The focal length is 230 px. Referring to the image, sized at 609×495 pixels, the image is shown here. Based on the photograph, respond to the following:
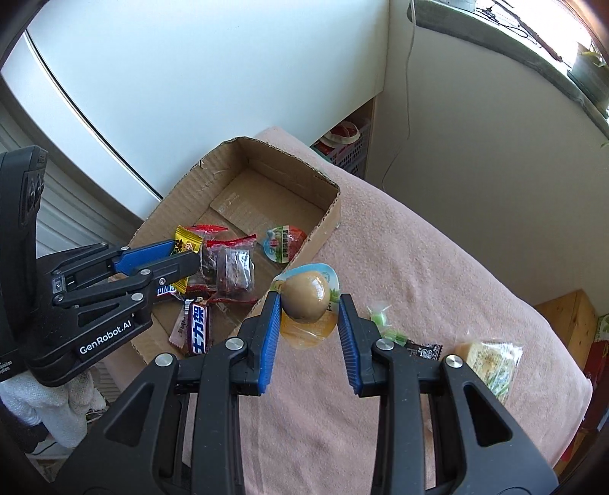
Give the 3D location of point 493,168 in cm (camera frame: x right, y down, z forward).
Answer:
(49.3, -19.2, 44.7)

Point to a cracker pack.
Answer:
[491,362]

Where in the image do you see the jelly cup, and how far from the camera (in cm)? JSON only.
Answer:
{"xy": [306, 301], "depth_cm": 10.5}

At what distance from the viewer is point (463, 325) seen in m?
0.20

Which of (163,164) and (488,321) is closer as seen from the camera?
(488,321)

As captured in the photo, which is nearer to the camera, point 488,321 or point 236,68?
point 488,321

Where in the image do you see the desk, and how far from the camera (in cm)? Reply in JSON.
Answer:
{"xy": [438, 267], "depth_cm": 22.4}

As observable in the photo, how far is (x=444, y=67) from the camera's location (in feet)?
1.14

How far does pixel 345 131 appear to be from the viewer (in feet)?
2.11

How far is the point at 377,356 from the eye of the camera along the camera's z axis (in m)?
0.07

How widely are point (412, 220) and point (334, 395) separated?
204 mm

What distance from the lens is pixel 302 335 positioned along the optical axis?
0.362 feet

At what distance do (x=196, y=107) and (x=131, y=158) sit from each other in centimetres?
10.2

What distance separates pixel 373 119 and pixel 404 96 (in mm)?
160

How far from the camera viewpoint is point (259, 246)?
25.4 cm

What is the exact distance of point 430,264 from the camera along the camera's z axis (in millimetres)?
226

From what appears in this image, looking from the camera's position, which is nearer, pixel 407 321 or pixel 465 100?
pixel 407 321

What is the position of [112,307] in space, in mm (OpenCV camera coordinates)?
(-88, 30, 77)

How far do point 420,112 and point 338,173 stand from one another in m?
0.43

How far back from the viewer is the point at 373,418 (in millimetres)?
175
